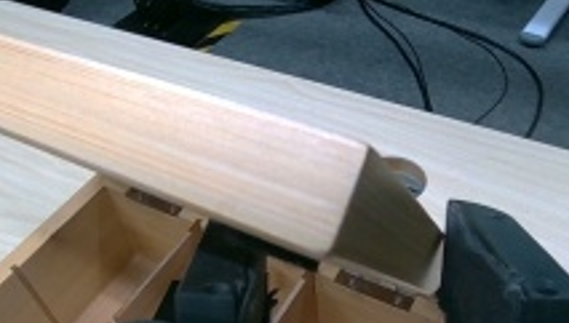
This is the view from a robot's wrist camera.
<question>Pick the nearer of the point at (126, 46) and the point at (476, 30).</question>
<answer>The point at (126, 46), I think.</answer>
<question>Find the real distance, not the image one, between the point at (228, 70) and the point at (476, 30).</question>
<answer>roughly 129.1 centimeters</answer>
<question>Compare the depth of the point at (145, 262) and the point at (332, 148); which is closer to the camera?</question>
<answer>That would be the point at (332, 148).</answer>
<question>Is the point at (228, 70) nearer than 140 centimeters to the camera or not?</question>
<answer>yes</answer>
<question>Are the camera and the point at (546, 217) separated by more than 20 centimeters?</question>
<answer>yes</answer>
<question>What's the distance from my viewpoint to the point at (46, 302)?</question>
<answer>That's 32.5 centimeters.</answer>
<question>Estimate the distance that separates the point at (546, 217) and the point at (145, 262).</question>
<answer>roughly 27.0 centimeters</answer>
